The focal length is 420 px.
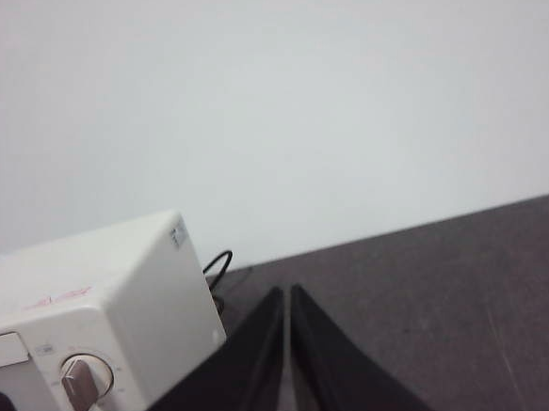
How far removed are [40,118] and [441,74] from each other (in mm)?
670

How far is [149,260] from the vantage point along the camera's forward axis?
36.9 cm

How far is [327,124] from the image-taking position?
711 mm

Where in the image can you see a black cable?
(225, 263)

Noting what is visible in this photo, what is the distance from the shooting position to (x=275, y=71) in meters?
0.69

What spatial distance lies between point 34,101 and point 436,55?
66.6 cm

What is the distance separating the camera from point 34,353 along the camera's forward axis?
299mm

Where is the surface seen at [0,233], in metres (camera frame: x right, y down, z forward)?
(-0.507, 0.052, 0.803)

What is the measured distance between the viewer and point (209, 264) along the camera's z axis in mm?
781

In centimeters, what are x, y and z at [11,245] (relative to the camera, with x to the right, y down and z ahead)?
(-49.0, 7.5, 81.0)

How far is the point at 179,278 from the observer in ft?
1.40

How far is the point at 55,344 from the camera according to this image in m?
0.30

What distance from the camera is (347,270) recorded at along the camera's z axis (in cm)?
67.2

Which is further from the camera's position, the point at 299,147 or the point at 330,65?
the point at 299,147

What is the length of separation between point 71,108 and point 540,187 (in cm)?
81.4

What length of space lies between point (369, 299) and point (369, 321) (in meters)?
0.05

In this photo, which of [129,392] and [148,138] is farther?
[148,138]

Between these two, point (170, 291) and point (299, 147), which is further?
point (299, 147)
